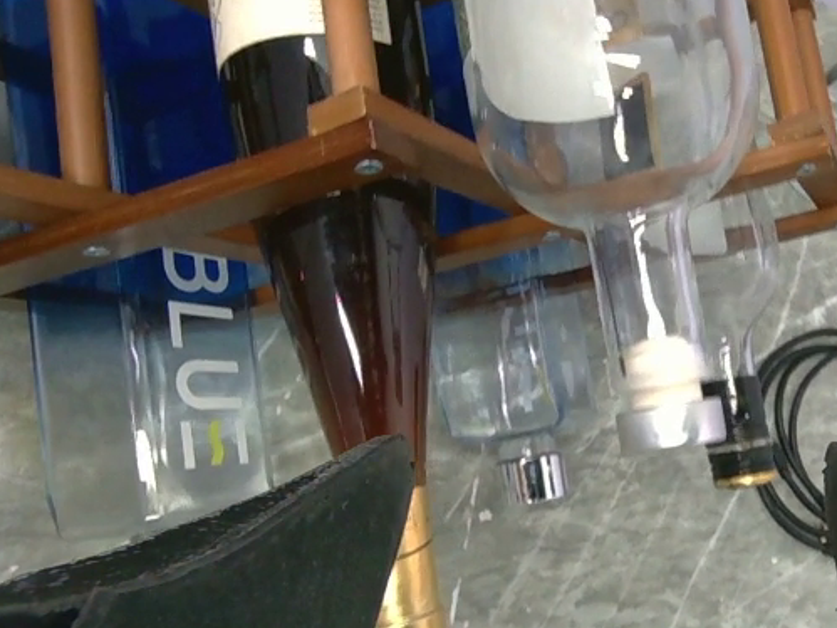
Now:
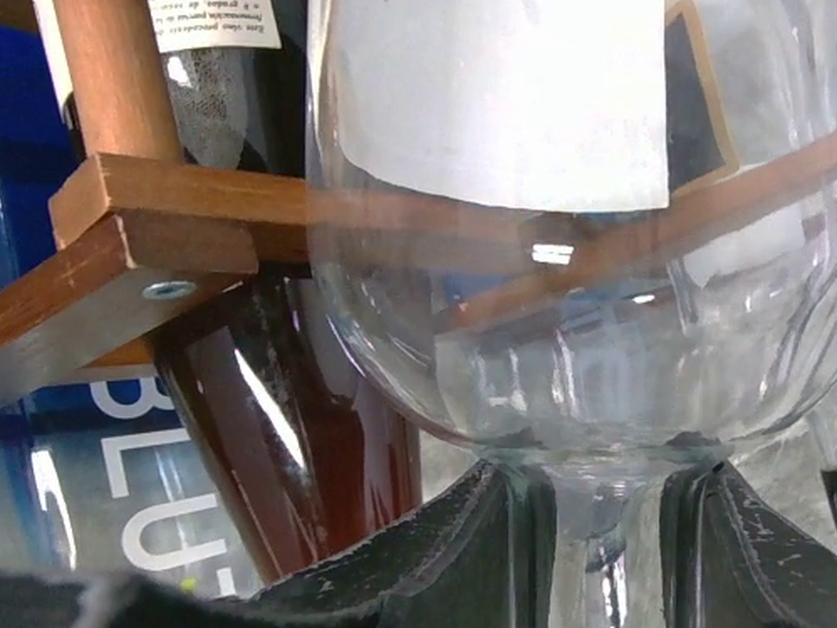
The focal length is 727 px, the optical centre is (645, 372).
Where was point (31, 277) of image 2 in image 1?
[287, 148]
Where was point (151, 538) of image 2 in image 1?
[195, 384]
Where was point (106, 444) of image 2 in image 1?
[171, 305]
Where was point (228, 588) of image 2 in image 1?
[241, 436]
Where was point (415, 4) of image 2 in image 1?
[541, 42]
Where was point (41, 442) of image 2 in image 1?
[124, 295]
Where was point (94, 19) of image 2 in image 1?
[348, 14]
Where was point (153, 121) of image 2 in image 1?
[373, 74]
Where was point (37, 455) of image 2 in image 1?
[120, 305]
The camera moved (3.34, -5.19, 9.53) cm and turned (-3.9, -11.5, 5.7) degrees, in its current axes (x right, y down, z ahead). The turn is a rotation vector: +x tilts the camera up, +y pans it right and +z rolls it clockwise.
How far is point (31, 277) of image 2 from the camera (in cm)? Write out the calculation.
Match in image 1: (287, 148)
Lens distortion: too large to triangulate
Depth by eye ≈ 11.3 cm
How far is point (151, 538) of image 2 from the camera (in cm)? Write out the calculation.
Match in image 1: (195, 384)
Lens distortion: small
Corrected for the turn = (195, 384) rotated by (3.9, 11.5, -5.7) degrees = (377, 369)
Disparity in x = 377 - 151 = 226 px
Pixels from centre = 377 - 645 = -268 px
Depth = (focal length * move right - pixels from centre * move ahead) / disparity = (727 * 3.34 - (-268) * 9.53) / 226 = (2428.18 - (-2554.04)) / 226 = 4982.22 / 226 = 22.0 cm
